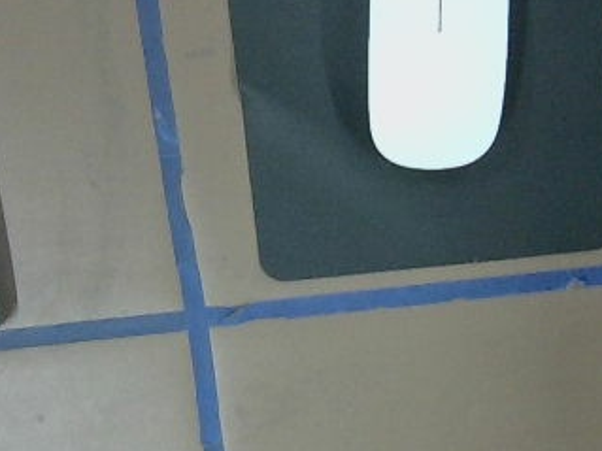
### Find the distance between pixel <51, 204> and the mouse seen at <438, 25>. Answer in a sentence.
The distance separating pixel <51, 204> and the mouse seen at <438, 25> is roughly 18.6 centimeters.

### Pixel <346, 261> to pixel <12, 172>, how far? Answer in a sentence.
The distance of pixel <346, 261> from pixel <12, 172> is about 15.4 centimeters.

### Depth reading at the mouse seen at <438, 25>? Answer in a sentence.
Seen from the camera, the mouse seen at <438, 25> lies at a depth of 36.4 centimeters.

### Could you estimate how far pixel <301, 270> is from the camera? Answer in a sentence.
The distance between the lens and pixel <301, 270> is 39.9 centimeters.

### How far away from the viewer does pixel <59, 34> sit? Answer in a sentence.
Relative to the camera, pixel <59, 34> sits at a depth of 38.8 centimeters.

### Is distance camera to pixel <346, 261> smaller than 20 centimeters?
Nope

